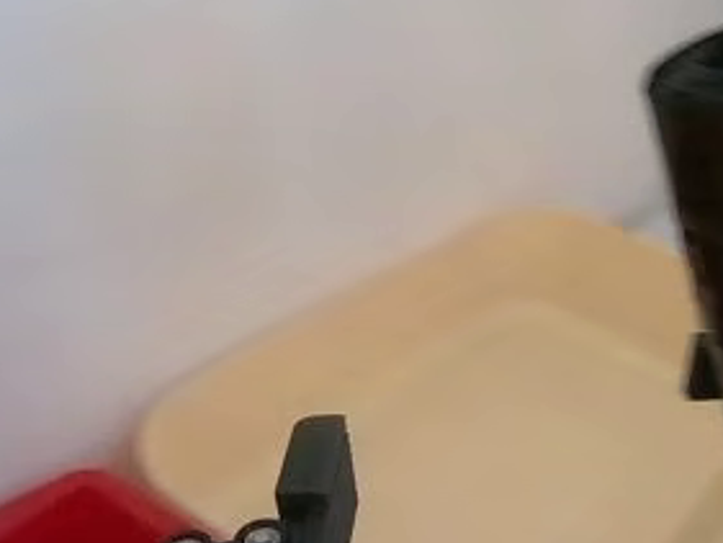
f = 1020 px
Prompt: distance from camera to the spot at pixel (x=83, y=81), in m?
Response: Approximately 0.402 m.

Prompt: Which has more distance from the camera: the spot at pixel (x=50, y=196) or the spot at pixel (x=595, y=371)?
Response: The spot at pixel (x=595, y=371) is the farther one.

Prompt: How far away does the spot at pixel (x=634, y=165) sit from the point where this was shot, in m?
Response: About 0.831 m from the camera.

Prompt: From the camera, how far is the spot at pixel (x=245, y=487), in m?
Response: I'd say 0.546 m.

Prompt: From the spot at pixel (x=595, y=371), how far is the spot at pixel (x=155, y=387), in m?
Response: 0.314 m or so.

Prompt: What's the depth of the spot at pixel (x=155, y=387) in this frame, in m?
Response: The spot at pixel (x=155, y=387) sits about 0.496 m away.

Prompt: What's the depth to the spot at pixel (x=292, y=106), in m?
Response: The camera is 0.494 m from the spot at pixel (x=292, y=106).

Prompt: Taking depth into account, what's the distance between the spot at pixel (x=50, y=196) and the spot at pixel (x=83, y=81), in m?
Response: I get 0.045 m.

